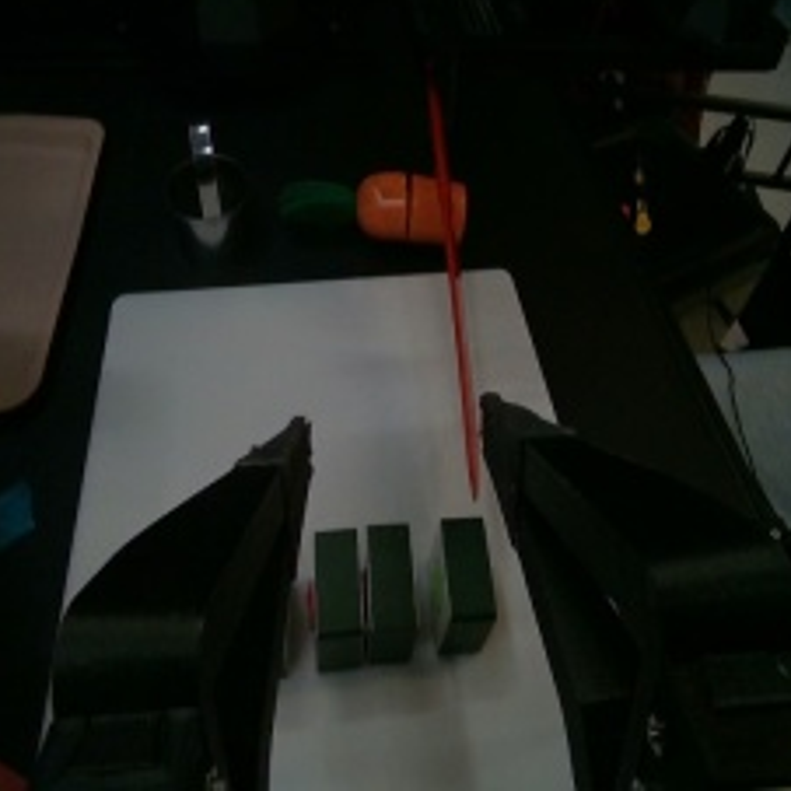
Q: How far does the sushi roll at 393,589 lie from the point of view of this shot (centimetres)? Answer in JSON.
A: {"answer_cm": 21.5}
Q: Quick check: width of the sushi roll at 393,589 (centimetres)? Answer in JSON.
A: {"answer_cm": 1.7}
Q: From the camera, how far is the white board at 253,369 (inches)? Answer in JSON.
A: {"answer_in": 12.0}
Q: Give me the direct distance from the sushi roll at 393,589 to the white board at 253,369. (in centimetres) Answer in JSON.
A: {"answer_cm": 13.4}
